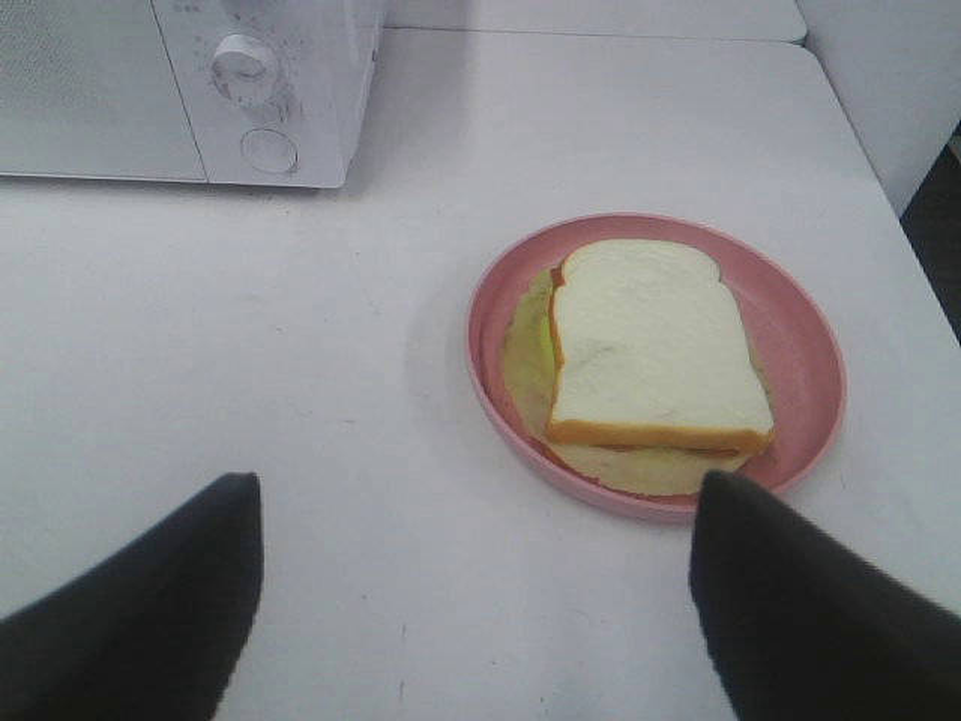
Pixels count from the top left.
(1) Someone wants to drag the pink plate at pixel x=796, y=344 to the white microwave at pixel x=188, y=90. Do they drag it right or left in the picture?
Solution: Left
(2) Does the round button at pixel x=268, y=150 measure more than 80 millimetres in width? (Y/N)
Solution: N
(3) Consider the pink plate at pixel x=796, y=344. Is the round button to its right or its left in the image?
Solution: Left
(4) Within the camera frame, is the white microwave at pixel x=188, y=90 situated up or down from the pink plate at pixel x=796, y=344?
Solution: Up
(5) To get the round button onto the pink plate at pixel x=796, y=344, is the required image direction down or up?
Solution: Down
